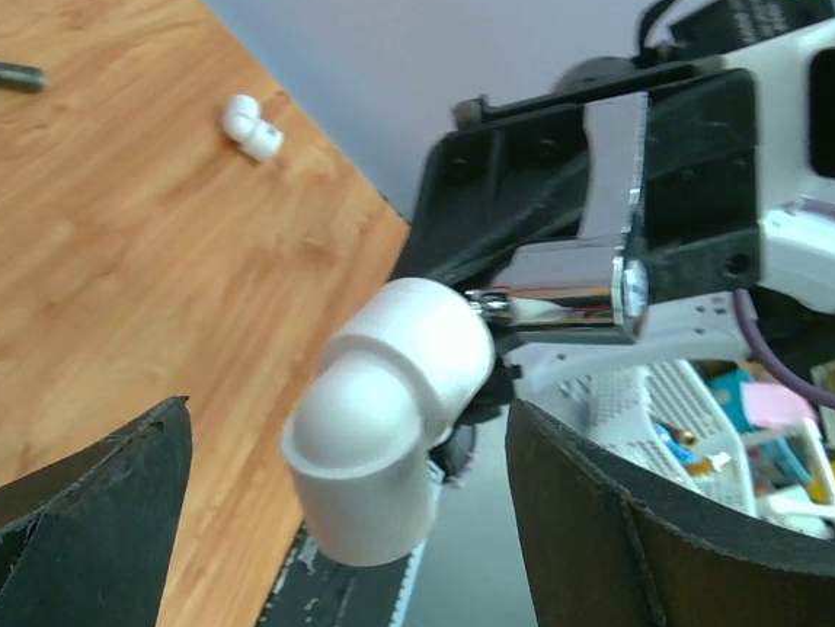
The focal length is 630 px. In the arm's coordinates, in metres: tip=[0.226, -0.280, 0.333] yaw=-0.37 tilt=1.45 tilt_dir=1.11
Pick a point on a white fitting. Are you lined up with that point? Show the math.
White fitting: pixel (408, 358)
Where the gripper would land if it went straight down: (347, 408)
Offset right in the picture ≈ 0.003 m
Offset up in the picture ≈ 0.006 m
Picture right, in the arm's axes = (cos(yaw), sin(yaw)) = (cos(-0.37), sin(-0.37)) = (0.932, -0.362)
Picture up, in the arm's axes = (-sin(yaw), cos(yaw)) = (0.362, 0.932)
Move = offset right * picture right + offset up * picture up = 0.003 * (0.932, -0.362) + 0.006 * (0.362, 0.932) = (0.005, 0.005) m
Goal = tip + move = (0.226, -0.280) + (0.005, 0.005) = (0.231, -0.275) m
Distance to move = sqrt(0.005^2 + 0.005^2) = 0.007 m
Lined up (within 0.02 m)? 0.007 < 0.02, so yes
